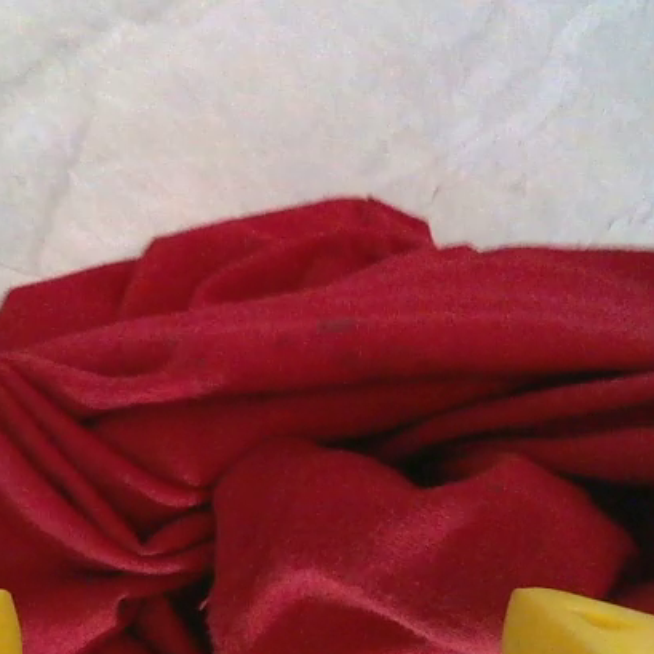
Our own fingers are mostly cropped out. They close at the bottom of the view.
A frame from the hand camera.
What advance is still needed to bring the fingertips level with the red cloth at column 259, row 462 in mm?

54

